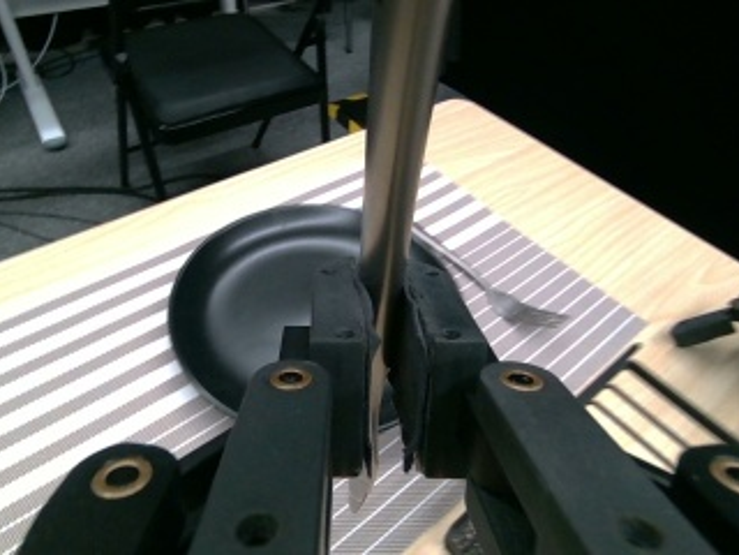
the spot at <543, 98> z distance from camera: 128.7cm
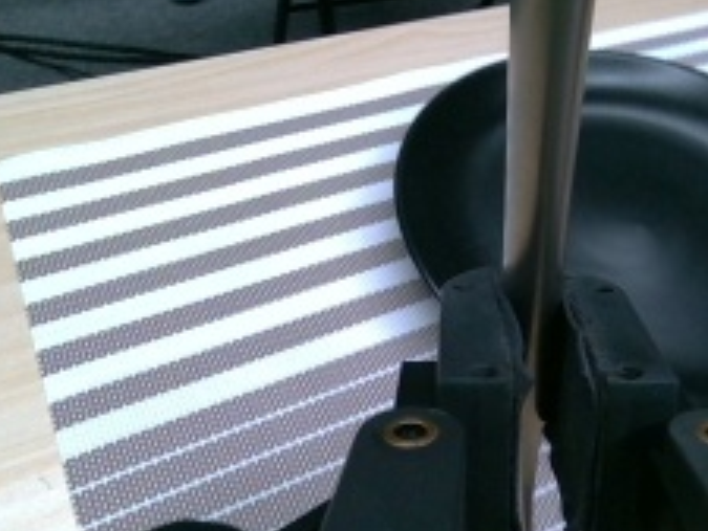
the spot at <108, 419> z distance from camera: 23.6cm
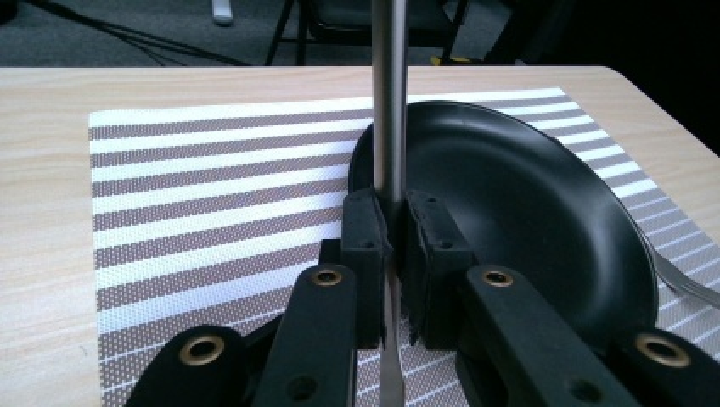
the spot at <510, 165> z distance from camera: 28.8cm
